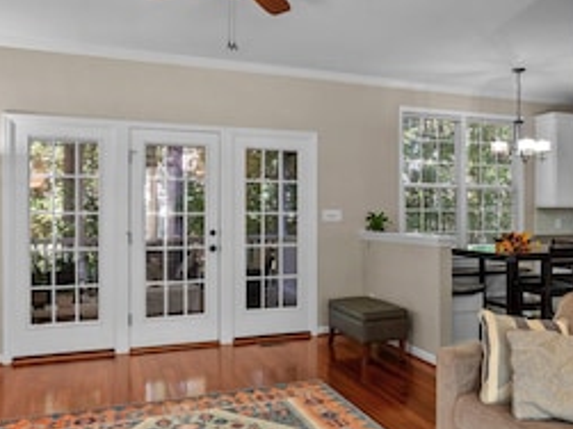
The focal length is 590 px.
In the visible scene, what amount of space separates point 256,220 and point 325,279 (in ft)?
2.93

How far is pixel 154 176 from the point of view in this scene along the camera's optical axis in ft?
17.2

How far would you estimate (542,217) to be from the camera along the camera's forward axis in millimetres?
6658

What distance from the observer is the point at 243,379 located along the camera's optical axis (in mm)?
4318

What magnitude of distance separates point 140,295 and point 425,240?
2.48 meters

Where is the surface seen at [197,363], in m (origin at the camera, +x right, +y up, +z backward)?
(-0.67, -1.19, -4.78)

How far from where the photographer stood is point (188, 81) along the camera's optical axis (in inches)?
211

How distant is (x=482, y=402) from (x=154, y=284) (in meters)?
3.47

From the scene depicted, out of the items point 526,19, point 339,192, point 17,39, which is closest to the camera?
point 526,19

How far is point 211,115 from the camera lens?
17.7 feet

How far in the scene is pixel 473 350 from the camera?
261 centimetres

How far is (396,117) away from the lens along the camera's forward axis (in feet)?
19.7

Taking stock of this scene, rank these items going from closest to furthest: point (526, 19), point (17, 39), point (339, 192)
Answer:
1. point (526, 19)
2. point (17, 39)
3. point (339, 192)

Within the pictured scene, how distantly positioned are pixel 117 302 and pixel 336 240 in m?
2.08

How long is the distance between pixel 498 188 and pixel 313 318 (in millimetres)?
2655

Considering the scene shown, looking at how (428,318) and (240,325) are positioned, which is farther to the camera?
(240,325)

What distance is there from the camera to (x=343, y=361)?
475cm

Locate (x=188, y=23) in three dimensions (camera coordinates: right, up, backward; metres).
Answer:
(-0.68, 1.39, -4.39)

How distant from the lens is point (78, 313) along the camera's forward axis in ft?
16.8

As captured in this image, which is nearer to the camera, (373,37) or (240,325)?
(373,37)

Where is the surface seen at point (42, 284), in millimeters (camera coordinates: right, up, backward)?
(-1941, -566, -5010)

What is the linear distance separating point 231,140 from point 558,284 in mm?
3119
